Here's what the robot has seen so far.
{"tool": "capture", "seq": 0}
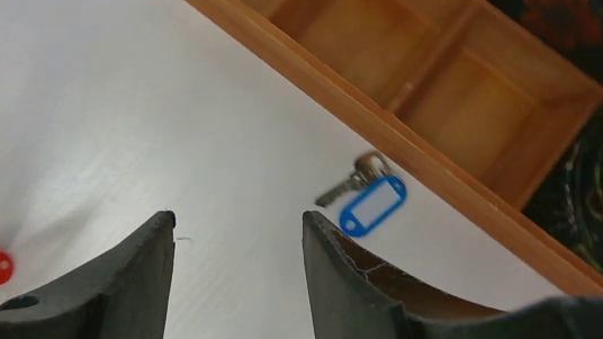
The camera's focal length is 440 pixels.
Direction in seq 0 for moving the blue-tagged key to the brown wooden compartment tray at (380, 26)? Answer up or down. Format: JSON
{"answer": "up"}
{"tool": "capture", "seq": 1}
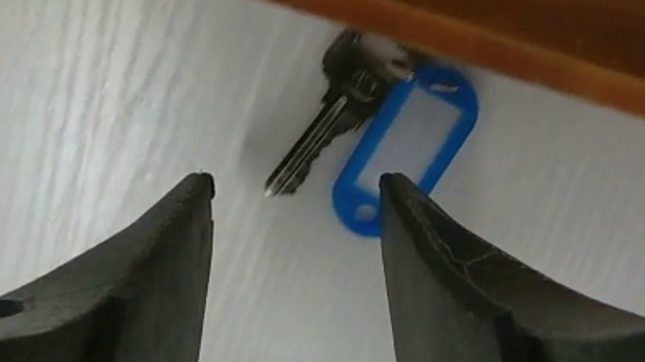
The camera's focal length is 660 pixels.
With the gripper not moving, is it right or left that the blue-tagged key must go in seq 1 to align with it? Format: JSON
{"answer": "left"}
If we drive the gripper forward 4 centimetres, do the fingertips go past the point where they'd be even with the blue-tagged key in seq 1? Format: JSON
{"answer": true}
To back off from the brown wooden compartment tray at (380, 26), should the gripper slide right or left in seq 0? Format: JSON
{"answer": "left"}
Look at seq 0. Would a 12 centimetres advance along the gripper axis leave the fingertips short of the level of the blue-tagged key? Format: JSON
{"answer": false}
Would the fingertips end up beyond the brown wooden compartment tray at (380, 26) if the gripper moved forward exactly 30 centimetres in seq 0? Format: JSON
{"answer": true}
